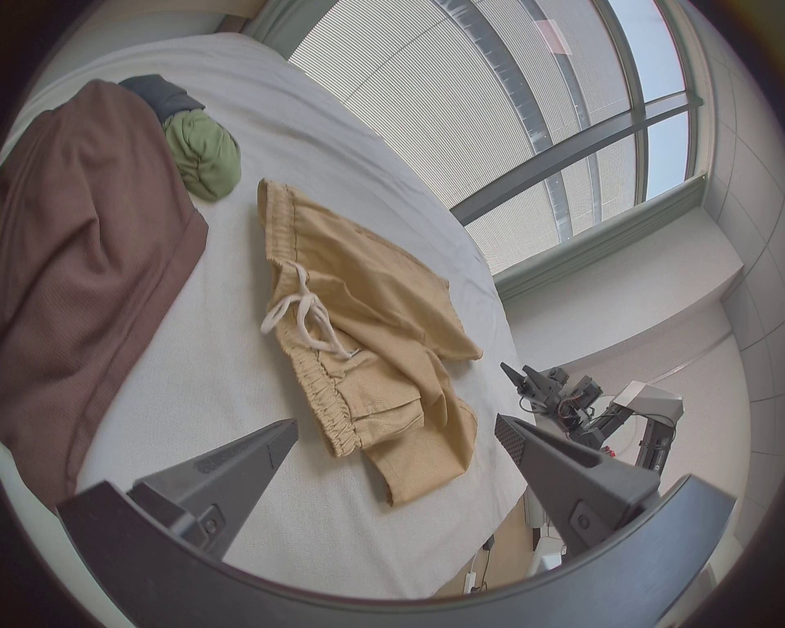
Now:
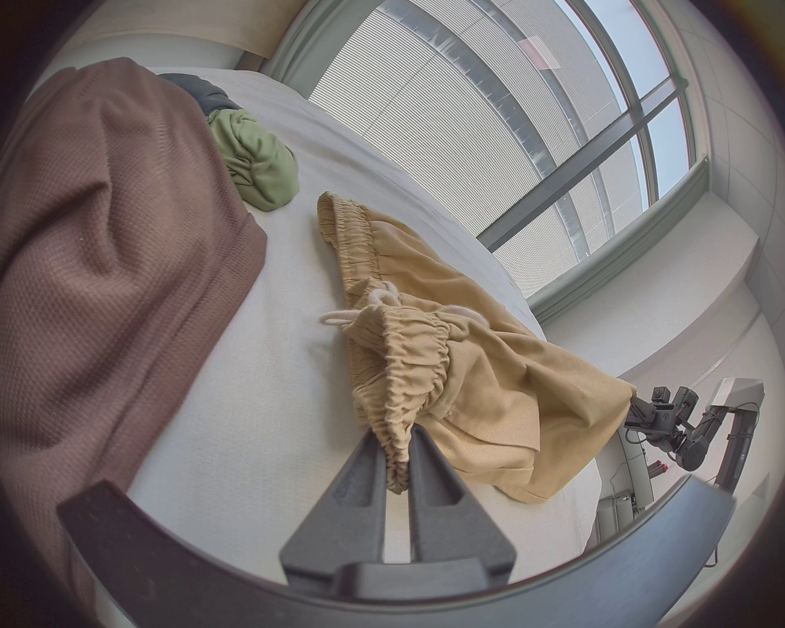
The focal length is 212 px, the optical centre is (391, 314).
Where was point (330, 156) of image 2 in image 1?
[285, 131]
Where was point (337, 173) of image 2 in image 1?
[287, 150]
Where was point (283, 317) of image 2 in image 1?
[215, 288]
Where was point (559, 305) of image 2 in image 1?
[529, 283]
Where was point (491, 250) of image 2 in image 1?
[468, 220]
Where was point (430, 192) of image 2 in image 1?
[407, 158]
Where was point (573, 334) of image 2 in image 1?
[537, 314]
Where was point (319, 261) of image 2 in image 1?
[249, 243]
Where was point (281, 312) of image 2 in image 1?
[214, 285]
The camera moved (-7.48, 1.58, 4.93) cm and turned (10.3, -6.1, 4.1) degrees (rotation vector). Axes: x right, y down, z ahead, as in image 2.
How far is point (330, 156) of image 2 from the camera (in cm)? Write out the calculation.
In image 1: (285, 131)
Lens distortion: too large to triangulate
Depth by eye ≈ 32.4 cm
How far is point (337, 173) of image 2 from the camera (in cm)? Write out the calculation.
In image 1: (287, 150)
Lens distortion: too large to triangulate
Depth by eye ≈ 30.1 cm
